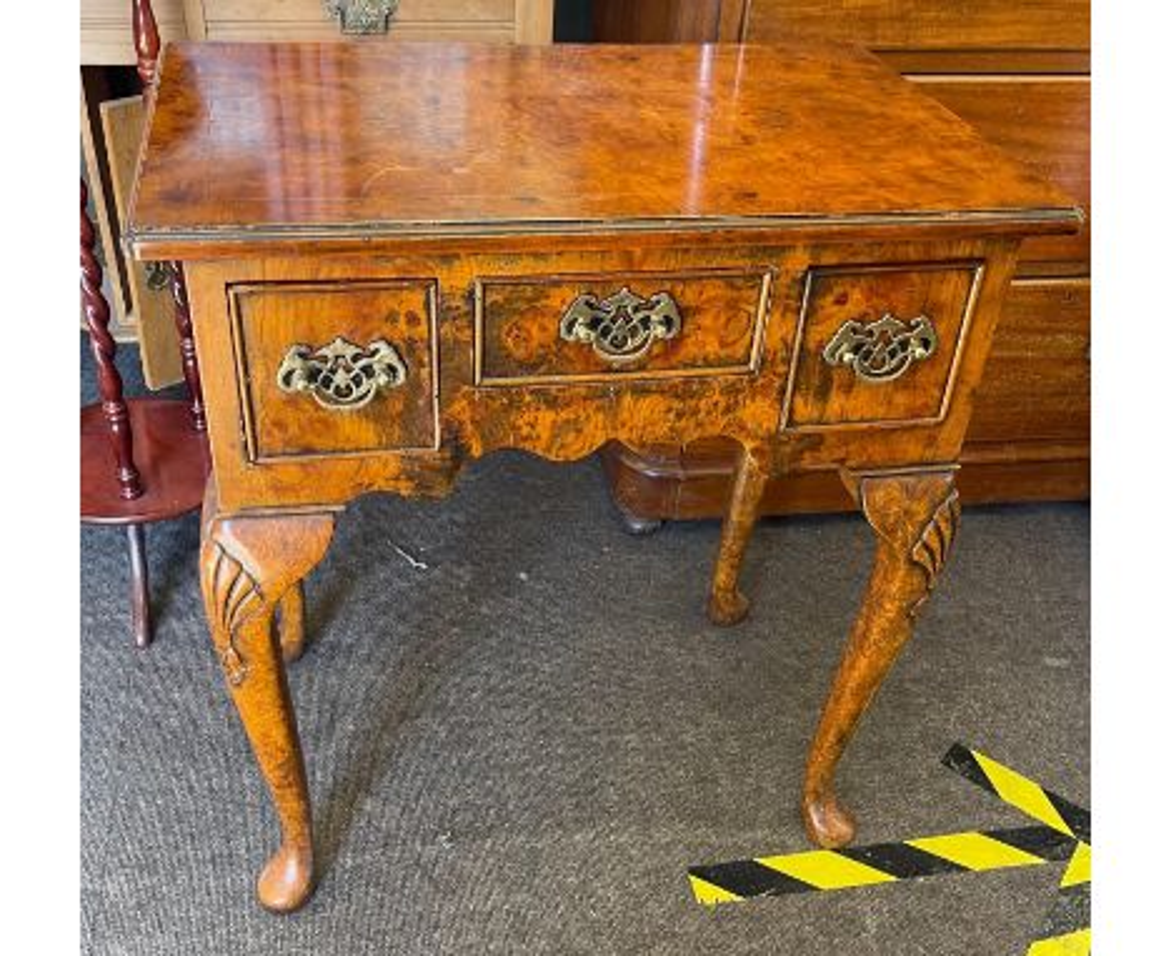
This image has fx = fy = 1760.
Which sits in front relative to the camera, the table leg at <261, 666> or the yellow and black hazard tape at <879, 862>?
The table leg sits closer.
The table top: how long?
Maybe 0.84 metres.
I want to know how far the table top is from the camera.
Its depth is about 1.59 metres.
